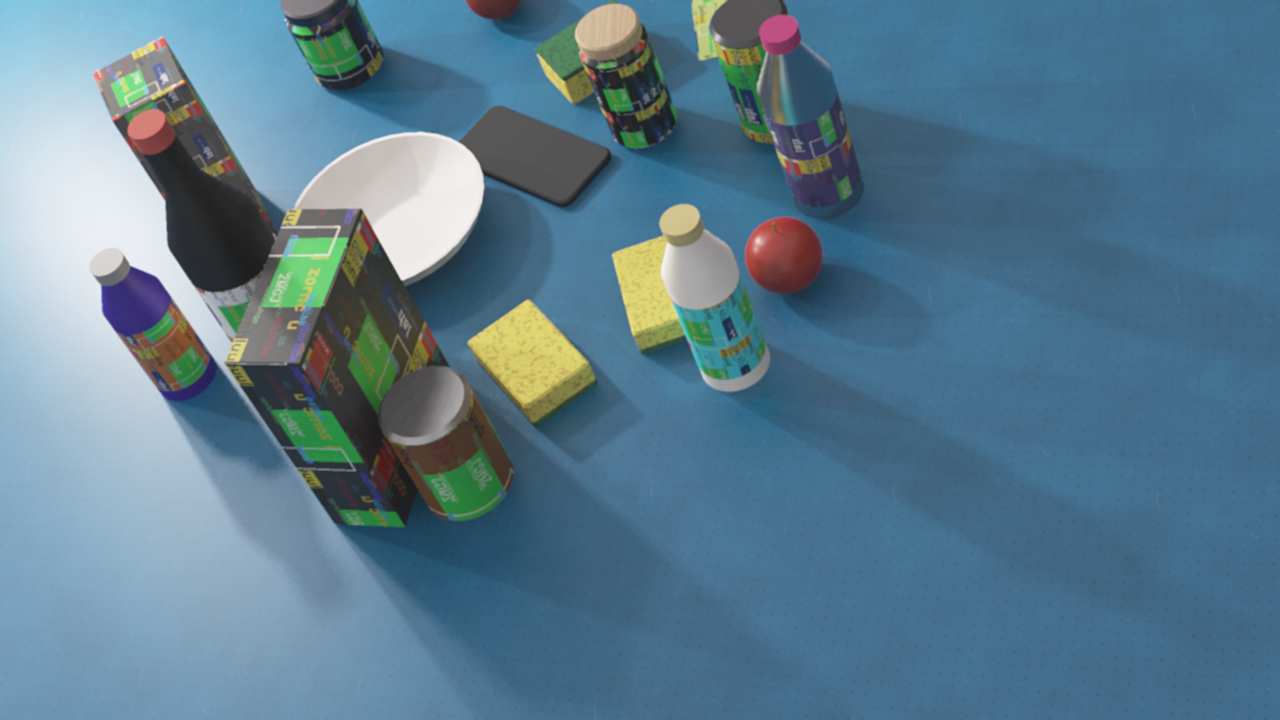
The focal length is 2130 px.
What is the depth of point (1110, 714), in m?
1.404
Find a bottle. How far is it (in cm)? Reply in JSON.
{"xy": [152, 327], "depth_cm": 175.1}
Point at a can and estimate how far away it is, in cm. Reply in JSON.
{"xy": [446, 443], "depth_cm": 157.8}
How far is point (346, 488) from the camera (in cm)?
163.7
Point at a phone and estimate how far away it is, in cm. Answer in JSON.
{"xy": [534, 155], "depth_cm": 187.7}
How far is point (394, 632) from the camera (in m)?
1.607
